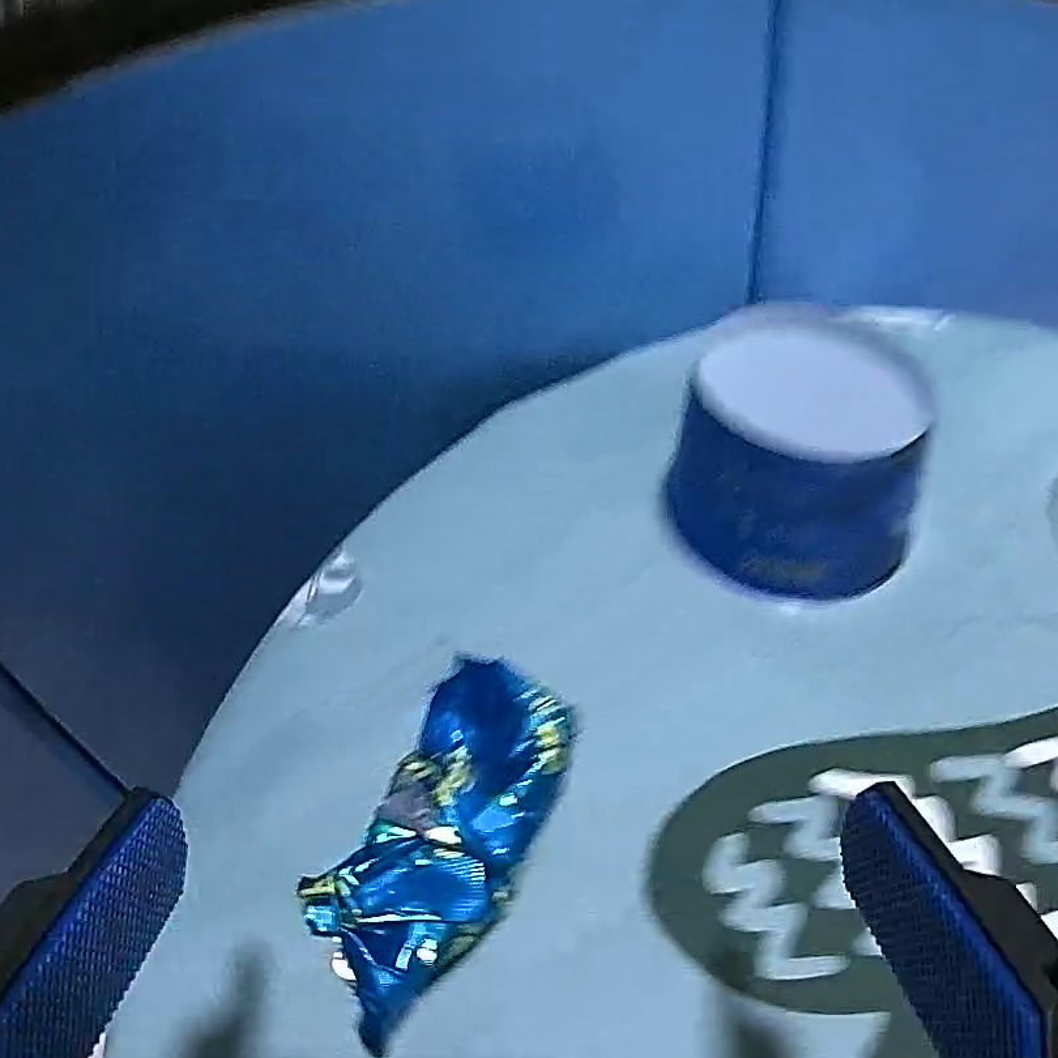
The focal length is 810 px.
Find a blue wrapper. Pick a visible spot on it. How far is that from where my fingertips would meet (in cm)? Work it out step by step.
Where the fingertips would meet: at (510, 790), depth ≈ 13.1 cm
Blue wrapper: at (409, 904), depth ≈ 15.3 cm
Forward = object depth − fingertip depth = 15.3 − 13.1 = 2.2 cm
Right of the fingertips ≈ -2.0 cm
Down from the fingertips ≈ 3.1 cm
Total distance = √(forward² + right² + down²) = √(2.2² + (-2.0)² + 3.1²) = 4.3 cm
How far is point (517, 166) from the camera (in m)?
0.240
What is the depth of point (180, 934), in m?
0.172
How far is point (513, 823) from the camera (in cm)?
16.8
